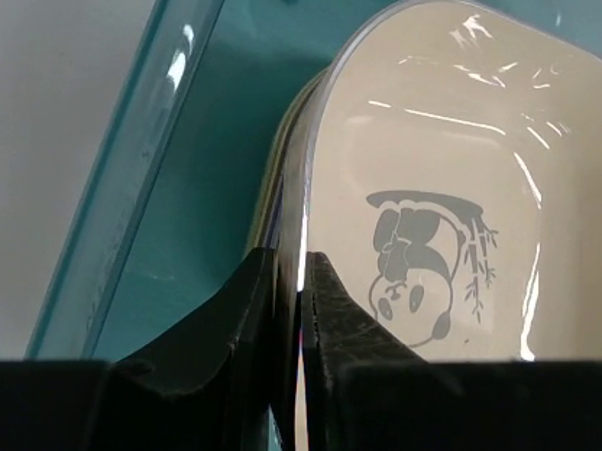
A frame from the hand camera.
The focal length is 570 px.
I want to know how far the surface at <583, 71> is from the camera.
approx. 0.183 m
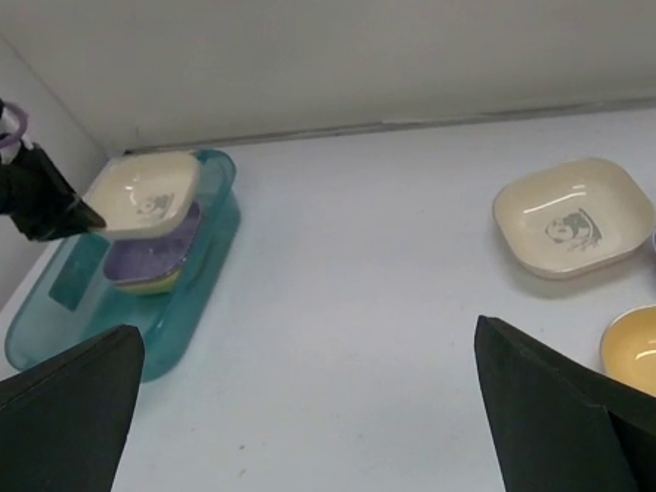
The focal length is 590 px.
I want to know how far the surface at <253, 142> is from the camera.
approx. 0.973 m
